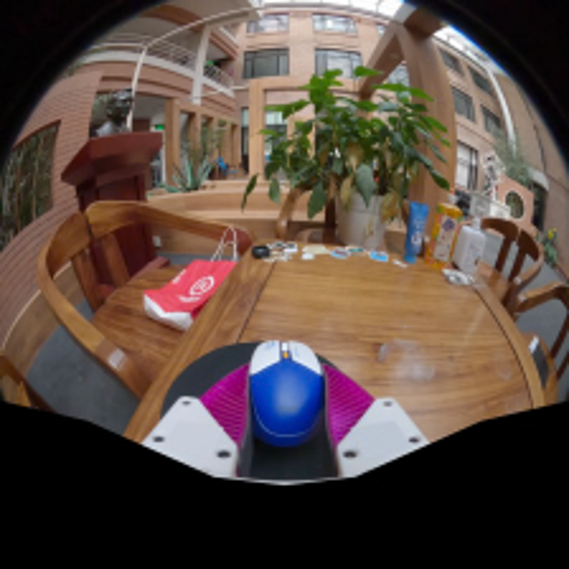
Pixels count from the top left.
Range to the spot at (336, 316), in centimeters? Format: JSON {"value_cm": 34.2}
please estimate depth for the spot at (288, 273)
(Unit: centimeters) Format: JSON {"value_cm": 45.8}
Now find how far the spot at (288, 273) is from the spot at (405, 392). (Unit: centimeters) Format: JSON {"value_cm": 31.9}
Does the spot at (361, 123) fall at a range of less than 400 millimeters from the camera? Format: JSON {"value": false}
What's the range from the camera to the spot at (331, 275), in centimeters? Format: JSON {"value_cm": 45.2}
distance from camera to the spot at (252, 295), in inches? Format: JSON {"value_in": 15.2}
